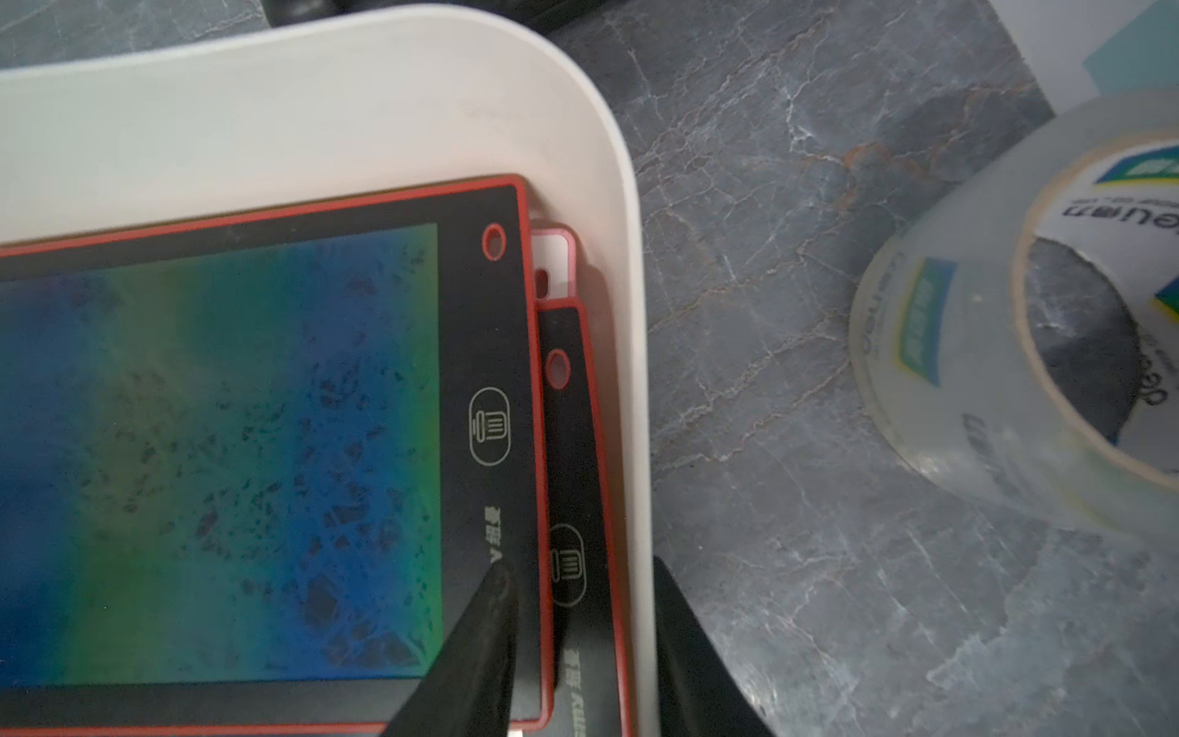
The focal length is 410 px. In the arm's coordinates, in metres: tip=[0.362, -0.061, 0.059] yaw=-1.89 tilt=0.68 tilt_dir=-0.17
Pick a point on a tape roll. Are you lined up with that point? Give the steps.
Tape roll: pixel (968, 408)
Spot straight below the gripper: (588, 579)
Error right in the image ≈ 0.094 m
Error up in the image ≈ 0.041 m
Image right, in the arm's axes = (cos(yaw), sin(yaw)) = (cos(-1.89), sin(-1.89)) = (-0.314, -0.949)
Image up, in the arm's axes = (-sin(yaw), cos(yaw)) = (0.949, -0.314)
Move = error right × image right + error up × image up = 0.094 × (-0.314, -0.949) + 0.041 × (0.949, -0.314) = (0.009, -0.102) m
Goal = tip + move = (0.362, -0.061) + (0.009, -0.102) = (0.371, -0.163) m
Distance to move = √(0.009² + (-0.102)²) = 0.102 m
Lined up (within 0.02 m)? 0.102 ≥ 0.02, so no
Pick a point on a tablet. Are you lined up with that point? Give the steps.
Tablet: pixel (272, 449)
Spot straight below the gripper: (588, 579)
Error right in the image ≈ -0.093 m
Error up in the image ≈ 0.029 m
Image right, in the arm's axes = (cos(yaw), sin(yaw)) = (cos(-1.89), sin(-1.89)) = (-0.314, -0.949)
Image up, in the arm's axes = (-sin(yaw), cos(yaw)) = (0.949, -0.314)
Move = error right × image right + error up × image up = -0.093 × (-0.314, -0.949) + 0.029 × (0.949, -0.314) = (0.057, 0.079) m
Goal = tip + move = (0.362, -0.061) + (0.057, 0.079) = (0.419, 0.018) m
Distance to move = √(0.057² + 0.079²) = 0.097 m
Lined up (within 0.02 m)? 0.097 ≥ 0.02, so no
